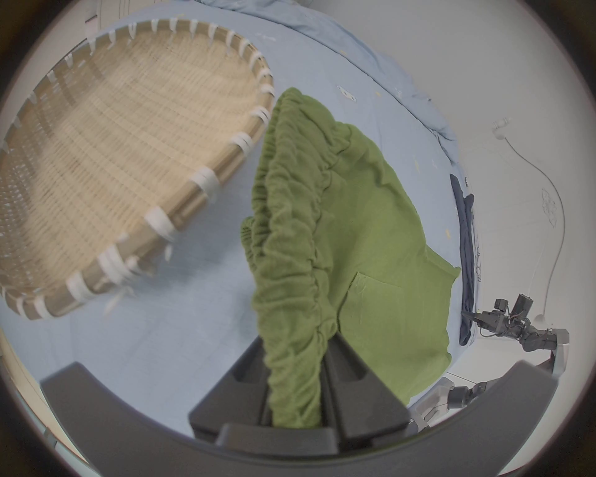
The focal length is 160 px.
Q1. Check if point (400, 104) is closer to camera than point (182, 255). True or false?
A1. false

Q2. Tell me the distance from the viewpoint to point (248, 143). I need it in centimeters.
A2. Roughly 7.0 cm from the viewpoint.

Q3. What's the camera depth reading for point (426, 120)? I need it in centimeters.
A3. I'd say 47.7 cm.

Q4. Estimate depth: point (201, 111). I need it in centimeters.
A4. Roughly 11.6 cm.

